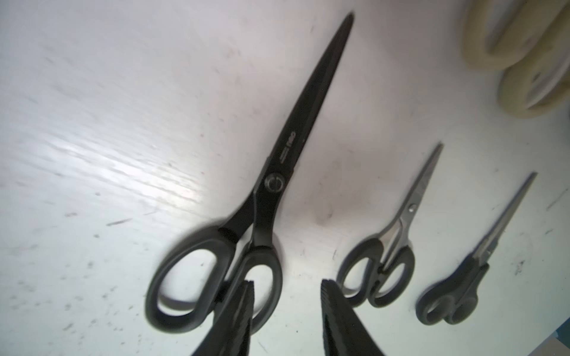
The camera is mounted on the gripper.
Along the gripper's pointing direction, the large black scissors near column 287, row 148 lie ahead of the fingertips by 2.6cm.
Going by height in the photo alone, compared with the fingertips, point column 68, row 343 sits lower.
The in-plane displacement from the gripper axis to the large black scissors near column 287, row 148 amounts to 0.1cm right and 5.8cm up.
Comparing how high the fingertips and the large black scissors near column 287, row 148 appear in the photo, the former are lower.
